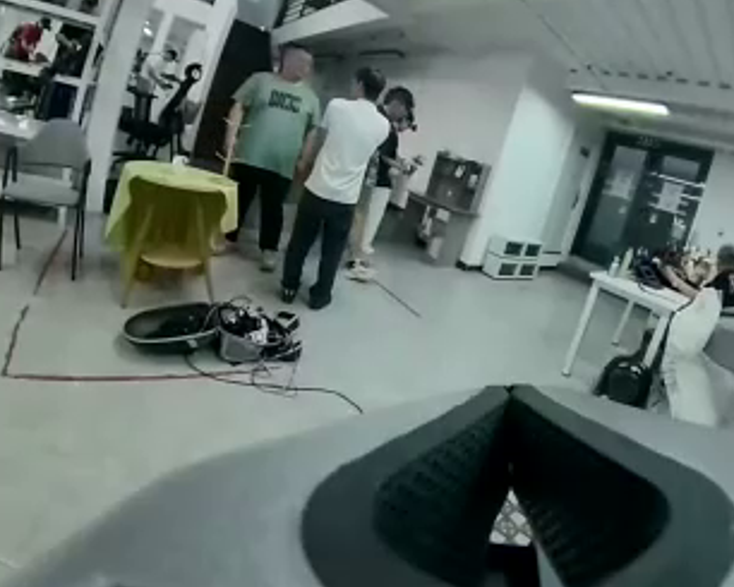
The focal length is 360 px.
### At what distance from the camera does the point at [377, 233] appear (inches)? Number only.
177.7

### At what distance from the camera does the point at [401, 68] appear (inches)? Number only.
191.9

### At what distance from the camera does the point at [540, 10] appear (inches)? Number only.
92.8

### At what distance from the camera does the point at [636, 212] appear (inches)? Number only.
160.3

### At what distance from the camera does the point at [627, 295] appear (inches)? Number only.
73.0

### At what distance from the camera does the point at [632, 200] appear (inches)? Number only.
161.4

